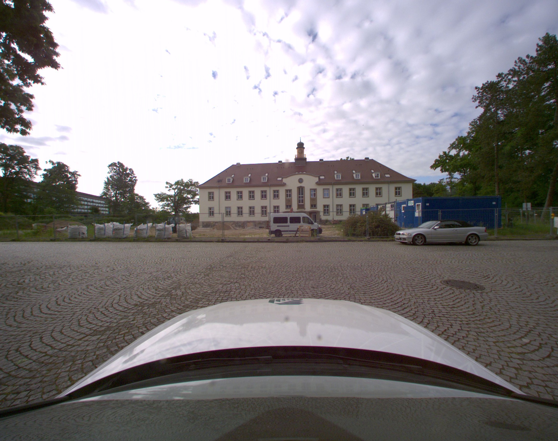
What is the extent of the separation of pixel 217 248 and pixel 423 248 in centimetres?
1030

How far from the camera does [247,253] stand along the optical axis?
9.49 metres

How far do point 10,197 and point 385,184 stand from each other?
348 ft

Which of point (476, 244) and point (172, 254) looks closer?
point (172, 254)

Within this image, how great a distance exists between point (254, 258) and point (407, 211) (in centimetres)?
1676

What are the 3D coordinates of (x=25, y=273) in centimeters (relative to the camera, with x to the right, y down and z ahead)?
(-821, 170, 666)

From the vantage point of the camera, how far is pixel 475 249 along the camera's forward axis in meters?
9.55

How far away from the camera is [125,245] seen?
13.2 m

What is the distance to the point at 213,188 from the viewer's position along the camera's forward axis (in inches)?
2012

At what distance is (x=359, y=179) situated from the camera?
1899 inches

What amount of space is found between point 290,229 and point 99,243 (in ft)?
49.7

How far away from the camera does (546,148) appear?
22.1 metres

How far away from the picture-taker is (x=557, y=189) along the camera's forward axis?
27.8 meters

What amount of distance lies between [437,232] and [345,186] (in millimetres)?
38478

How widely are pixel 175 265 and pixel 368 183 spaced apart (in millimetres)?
47645

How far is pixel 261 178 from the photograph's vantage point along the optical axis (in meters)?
52.1

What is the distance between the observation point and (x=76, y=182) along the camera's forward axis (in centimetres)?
7412

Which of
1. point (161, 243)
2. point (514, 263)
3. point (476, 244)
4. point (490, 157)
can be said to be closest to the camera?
point (514, 263)

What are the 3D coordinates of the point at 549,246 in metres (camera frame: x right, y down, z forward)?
(12.74, 1.26, 9.96)

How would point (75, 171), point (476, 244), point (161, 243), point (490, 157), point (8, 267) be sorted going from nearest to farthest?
point (8, 267) < point (476, 244) < point (161, 243) < point (490, 157) < point (75, 171)

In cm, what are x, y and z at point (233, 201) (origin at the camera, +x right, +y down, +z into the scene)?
(-1201, -418, 5060)

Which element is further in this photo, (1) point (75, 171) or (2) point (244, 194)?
(1) point (75, 171)

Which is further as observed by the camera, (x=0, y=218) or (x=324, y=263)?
(x=0, y=218)
